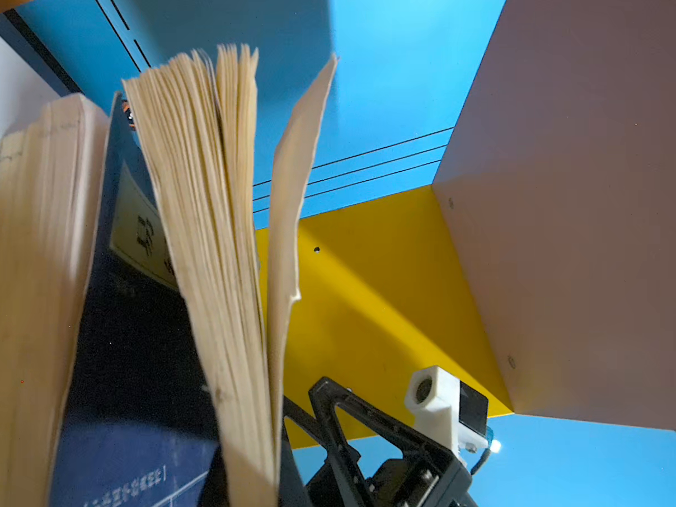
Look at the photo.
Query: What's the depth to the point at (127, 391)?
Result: Roughly 11.0 centimeters
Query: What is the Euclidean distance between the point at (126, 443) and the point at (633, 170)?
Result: Roughly 20.9 centimeters
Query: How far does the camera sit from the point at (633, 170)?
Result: Roughly 17.7 centimeters
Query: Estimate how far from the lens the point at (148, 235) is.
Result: Roughly 13.9 centimeters
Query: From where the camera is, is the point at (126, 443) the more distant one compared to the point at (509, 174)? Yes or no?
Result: No
